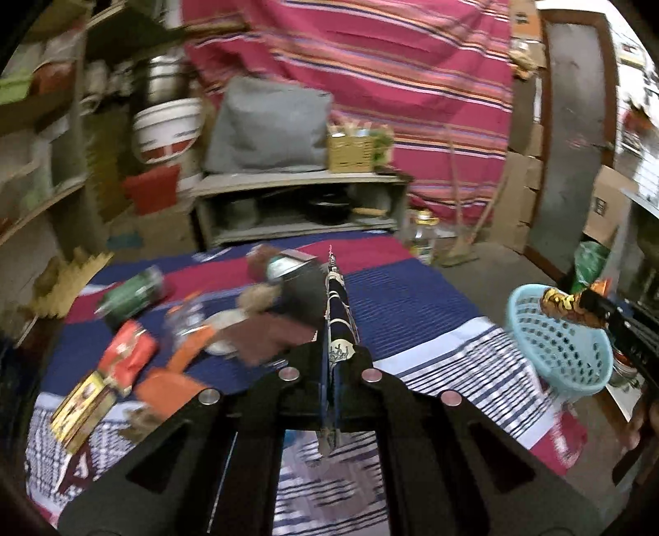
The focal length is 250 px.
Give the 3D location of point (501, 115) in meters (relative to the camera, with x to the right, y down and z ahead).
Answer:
(1.075, -0.926, 1.126)

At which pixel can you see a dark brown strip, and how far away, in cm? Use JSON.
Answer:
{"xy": [268, 334], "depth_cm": 27.9}

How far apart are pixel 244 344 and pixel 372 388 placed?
0.728 feet

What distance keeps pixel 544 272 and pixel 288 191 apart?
1674 millimetres

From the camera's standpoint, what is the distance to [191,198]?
2.451 ft

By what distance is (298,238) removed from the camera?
1.646ft

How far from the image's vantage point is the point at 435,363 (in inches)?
10.40

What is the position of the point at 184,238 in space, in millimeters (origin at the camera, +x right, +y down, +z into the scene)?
(-424, -73, 656)

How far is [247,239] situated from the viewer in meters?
0.872

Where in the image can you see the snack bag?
[564,303]

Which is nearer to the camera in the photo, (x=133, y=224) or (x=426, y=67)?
(x=133, y=224)

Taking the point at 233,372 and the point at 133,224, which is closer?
the point at 233,372

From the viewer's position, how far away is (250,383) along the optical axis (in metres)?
0.248

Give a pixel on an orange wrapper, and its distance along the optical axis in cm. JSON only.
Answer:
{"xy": [173, 388], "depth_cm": 21.5}

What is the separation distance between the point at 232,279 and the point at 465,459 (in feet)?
1.362

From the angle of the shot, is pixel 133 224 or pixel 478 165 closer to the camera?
pixel 133 224

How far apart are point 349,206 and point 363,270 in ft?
1.702

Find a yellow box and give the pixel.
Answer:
(82, 408)

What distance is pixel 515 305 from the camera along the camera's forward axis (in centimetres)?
33.5

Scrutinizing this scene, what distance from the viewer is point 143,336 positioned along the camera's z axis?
259mm

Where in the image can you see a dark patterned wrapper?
[339, 313]

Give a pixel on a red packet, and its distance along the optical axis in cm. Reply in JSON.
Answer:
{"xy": [128, 361], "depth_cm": 23.3}

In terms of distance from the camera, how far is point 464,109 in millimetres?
1130
